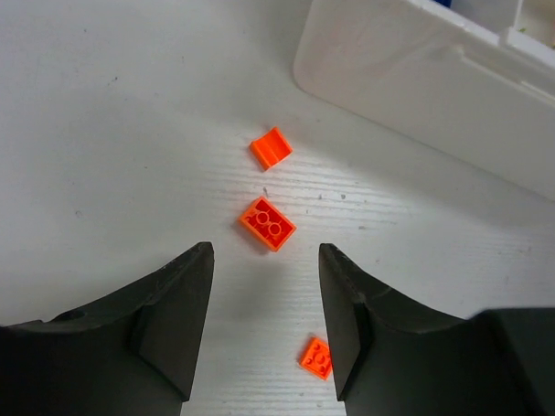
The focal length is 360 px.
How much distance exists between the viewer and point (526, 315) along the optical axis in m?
0.034

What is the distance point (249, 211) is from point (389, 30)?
9.5 centimetres

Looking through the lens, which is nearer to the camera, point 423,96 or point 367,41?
point 367,41

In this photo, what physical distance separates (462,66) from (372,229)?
0.311 feet

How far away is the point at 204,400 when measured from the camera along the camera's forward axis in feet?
0.552

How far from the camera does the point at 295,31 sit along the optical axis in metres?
0.201

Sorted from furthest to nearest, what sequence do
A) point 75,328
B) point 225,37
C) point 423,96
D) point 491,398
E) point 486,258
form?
1. point 486,258
2. point 225,37
3. point 423,96
4. point 75,328
5. point 491,398

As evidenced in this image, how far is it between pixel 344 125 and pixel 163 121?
0.097m

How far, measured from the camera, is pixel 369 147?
20.3 cm

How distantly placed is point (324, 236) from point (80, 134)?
130 millimetres

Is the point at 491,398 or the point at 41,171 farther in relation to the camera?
the point at 41,171

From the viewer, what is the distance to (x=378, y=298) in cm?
8.7

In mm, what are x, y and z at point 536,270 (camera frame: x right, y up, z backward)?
(163, -39, -219)

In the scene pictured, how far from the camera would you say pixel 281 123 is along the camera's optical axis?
19.3 cm

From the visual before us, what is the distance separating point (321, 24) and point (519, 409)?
13.9 centimetres

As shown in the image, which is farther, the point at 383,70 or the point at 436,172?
the point at 436,172

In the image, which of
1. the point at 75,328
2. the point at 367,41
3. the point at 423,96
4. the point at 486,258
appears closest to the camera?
the point at 75,328

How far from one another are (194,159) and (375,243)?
0.107m

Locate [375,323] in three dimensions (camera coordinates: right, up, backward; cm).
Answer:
(1.9, -2.3, -6.9)

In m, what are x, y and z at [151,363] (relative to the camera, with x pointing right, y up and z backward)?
(-0.028, -0.035, -0.079)

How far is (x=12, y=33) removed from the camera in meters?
0.169

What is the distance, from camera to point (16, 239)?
15.9 cm

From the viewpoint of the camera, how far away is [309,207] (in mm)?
191
